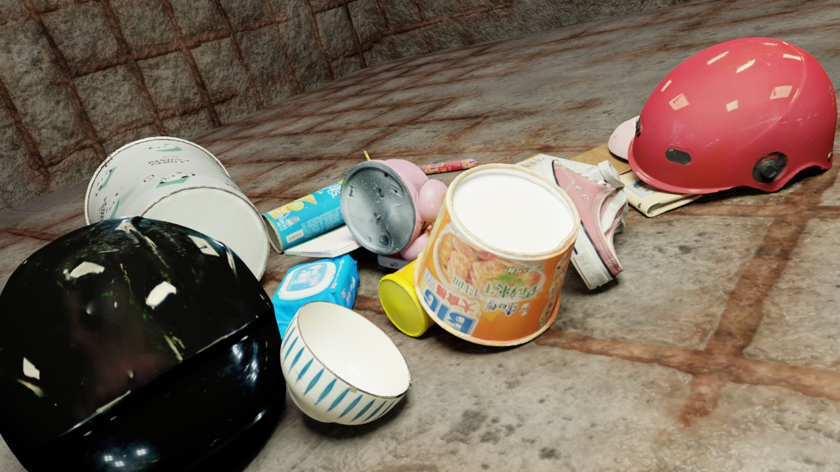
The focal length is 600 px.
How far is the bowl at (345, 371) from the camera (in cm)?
52.4
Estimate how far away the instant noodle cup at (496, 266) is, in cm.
56.7
